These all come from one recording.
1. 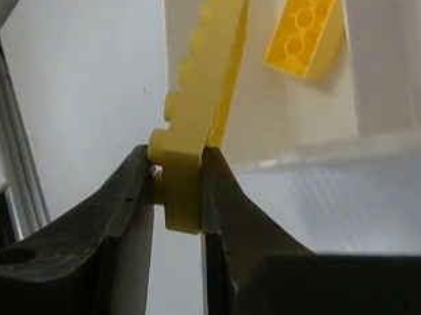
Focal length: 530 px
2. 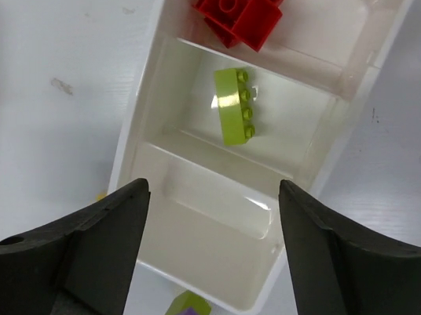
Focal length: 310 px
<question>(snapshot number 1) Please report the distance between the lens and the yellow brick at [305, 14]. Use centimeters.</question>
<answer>28.0 cm from the camera.</answer>
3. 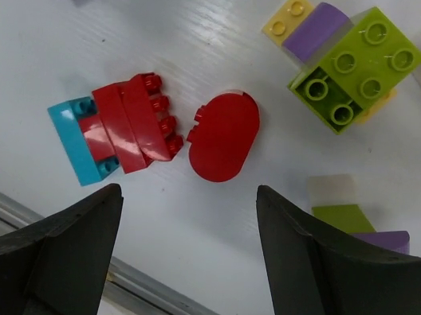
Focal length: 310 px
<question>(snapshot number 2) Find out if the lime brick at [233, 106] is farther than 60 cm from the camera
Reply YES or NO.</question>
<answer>NO</answer>
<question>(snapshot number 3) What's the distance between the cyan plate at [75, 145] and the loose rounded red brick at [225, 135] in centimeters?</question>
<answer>approx 11.1 cm</answer>
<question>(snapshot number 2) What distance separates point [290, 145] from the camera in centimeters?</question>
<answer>Somewhere near 28.0 cm.</answer>
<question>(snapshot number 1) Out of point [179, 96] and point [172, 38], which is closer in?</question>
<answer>The closer one is point [179, 96].</answer>
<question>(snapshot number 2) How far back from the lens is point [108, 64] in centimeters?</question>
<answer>Close to 32.0 cm.</answer>
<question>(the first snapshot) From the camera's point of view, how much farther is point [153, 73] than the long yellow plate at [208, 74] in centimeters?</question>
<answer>25.9 cm farther.</answer>
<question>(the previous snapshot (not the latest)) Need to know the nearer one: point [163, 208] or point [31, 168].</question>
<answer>Point [163, 208], by the look of it.</answer>
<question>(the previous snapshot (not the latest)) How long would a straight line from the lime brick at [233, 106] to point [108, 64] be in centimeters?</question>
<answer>About 15.1 cm apart.</answer>
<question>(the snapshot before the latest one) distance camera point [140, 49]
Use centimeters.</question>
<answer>Approximately 30.5 cm.</answer>
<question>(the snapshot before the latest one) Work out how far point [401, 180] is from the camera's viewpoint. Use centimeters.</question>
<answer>It's 26.3 cm away.</answer>
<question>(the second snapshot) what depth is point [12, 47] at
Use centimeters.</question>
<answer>The depth is 35.1 cm.</answer>
